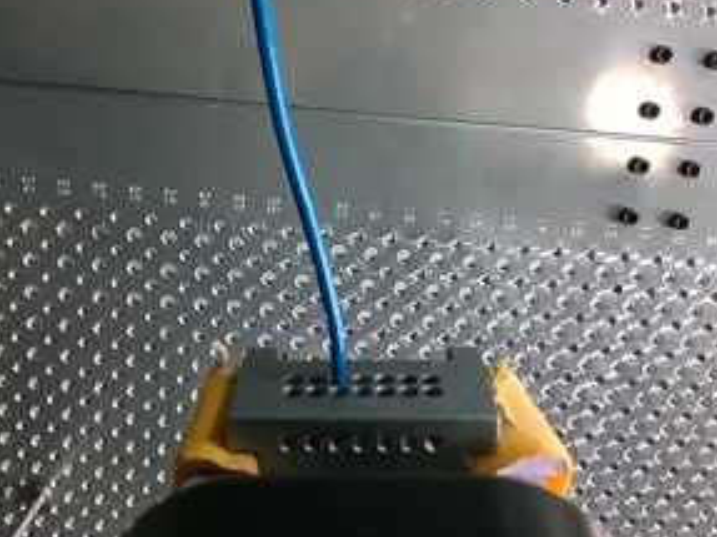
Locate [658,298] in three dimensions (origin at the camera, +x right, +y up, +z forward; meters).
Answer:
(0.182, -0.018, 0.460)

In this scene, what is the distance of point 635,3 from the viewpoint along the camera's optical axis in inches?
16.19

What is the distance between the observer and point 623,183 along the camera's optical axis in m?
0.44

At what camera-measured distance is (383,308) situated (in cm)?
45.8

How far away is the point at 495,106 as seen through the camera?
1.394ft

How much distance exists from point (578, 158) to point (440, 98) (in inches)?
3.41

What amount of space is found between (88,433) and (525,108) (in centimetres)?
33.4

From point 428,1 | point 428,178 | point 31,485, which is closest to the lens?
point 428,1

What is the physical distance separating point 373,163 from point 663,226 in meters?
0.17

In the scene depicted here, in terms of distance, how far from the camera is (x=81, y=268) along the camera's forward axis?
0.45m

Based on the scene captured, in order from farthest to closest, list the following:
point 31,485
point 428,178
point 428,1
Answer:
point 31,485
point 428,178
point 428,1

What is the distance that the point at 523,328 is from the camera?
0.47 meters

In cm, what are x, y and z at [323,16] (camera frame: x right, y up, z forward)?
(-1.9, 13.6, 41.0)

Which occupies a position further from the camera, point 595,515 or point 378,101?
point 595,515

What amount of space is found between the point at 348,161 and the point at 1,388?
25.9 cm

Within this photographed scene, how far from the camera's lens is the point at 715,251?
452 mm

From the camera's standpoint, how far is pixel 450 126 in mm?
428

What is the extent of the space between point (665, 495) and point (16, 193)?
45.1cm

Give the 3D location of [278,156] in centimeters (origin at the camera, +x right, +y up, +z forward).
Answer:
(-4.6, 6.4, 43.1)

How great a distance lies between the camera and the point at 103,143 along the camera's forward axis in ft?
1.40

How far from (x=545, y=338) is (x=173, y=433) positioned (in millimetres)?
243

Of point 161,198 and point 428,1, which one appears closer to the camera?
point 428,1

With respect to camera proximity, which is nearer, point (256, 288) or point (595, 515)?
point (256, 288)
